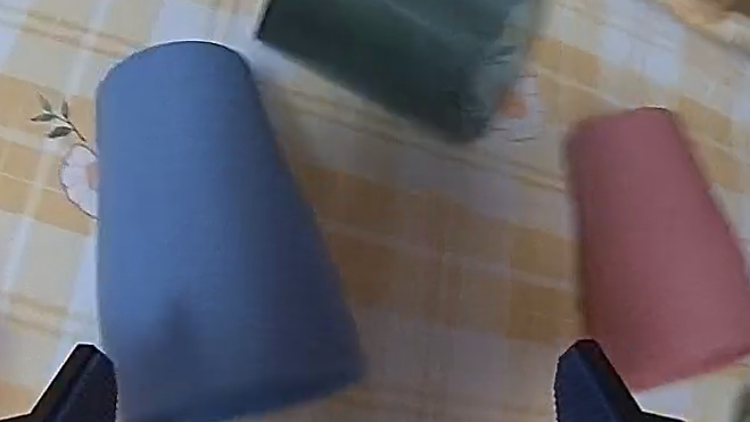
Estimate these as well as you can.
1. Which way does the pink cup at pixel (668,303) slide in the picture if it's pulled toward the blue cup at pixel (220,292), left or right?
left
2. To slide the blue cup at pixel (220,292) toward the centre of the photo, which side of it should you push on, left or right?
left
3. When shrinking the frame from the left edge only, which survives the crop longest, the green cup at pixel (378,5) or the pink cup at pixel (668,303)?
the pink cup
